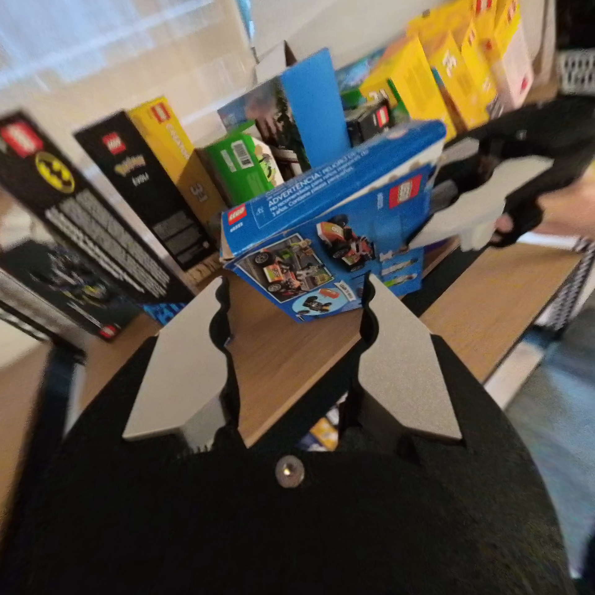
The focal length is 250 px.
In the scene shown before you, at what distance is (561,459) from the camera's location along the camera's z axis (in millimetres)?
947

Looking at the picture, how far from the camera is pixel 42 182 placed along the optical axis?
17.8cm

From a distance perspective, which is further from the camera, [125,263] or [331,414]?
[331,414]

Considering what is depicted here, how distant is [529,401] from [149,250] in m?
1.54

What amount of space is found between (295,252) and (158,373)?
0.12 meters

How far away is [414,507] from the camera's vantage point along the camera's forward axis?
0.148 ft

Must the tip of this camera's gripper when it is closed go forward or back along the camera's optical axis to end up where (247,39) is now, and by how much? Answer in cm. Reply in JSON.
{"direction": "forward", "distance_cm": 43.3}

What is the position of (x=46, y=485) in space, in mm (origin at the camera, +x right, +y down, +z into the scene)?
(-52, 39, 52)

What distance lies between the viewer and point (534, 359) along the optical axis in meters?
1.13

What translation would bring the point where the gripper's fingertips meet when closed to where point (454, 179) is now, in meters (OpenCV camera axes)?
(0.136, -0.088, 0.063)

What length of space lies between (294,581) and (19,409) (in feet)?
2.01

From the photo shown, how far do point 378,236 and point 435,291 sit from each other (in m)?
0.18

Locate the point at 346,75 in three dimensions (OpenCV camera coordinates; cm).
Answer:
(7.7, -34.7, 39.0)

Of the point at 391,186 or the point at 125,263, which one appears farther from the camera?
the point at 125,263

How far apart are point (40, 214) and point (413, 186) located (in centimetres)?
26.0

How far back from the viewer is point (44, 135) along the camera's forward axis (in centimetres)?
17.4

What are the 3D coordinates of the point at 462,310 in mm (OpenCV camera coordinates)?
(534, 41, 810)

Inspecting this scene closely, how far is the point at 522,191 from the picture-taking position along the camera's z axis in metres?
0.17

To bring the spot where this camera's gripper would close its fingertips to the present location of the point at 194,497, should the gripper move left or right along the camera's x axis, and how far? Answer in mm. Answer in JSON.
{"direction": "left", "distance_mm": 19}

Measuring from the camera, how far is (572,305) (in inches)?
41.43

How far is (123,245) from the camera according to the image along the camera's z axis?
8.68 inches

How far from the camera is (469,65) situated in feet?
1.24

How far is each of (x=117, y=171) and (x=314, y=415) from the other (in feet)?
1.37

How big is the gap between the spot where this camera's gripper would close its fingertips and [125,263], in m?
0.17

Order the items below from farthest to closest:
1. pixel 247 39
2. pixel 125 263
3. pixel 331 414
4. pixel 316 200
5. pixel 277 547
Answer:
pixel 247 39
pixel 331 414
pixel 125 263
pixel 316 200
pixel 277 547

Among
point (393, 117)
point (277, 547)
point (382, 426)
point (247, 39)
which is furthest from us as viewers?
point (247, 39)
